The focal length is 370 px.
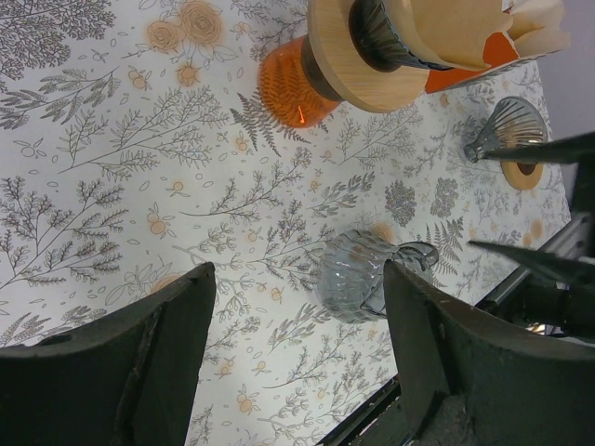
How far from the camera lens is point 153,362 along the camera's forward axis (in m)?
0.088

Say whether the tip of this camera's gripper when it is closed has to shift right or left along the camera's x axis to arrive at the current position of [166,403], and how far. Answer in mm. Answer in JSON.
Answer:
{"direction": "left", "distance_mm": 34}

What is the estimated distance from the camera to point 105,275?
310 millimetres

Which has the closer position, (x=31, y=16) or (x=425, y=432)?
(x=425, y=432)

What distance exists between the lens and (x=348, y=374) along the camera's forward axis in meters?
0.442

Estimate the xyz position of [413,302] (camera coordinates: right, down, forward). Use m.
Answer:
(0.033, 0.024, 0.110)

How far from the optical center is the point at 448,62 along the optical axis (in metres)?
0.223

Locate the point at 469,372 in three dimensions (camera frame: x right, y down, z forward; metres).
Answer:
(0.034, 0.030, 0.073)

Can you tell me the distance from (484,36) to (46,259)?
356mm

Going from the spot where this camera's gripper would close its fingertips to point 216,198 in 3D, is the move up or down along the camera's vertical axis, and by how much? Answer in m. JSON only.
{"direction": "up", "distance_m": 0.045}

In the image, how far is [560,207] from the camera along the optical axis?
2.354 feet

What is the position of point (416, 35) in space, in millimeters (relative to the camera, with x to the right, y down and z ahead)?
(66, -110, 210)

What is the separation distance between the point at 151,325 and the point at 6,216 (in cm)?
27.0

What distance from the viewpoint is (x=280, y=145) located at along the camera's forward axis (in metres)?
0.398

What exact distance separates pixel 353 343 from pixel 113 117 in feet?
1.165

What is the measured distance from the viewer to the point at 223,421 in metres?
0.361

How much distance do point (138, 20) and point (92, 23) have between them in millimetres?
38

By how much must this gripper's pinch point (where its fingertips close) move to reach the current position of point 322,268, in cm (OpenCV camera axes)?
(2.4, 3.1, 27.1)

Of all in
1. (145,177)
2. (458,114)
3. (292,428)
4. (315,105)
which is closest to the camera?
(145,177)

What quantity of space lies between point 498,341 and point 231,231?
0.319 meters

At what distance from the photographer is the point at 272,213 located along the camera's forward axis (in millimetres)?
392

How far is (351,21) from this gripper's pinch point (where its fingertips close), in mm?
212

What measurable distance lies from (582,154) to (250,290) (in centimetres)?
30.4

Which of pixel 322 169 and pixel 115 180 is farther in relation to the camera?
pixel 322 169

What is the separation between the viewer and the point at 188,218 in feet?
1.136

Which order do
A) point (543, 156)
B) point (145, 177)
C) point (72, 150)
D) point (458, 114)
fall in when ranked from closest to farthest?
point (543, 156)
point (72, 150)
point (145, 177)
point (458, 114)

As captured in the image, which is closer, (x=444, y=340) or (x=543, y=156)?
(x=444, y=340)
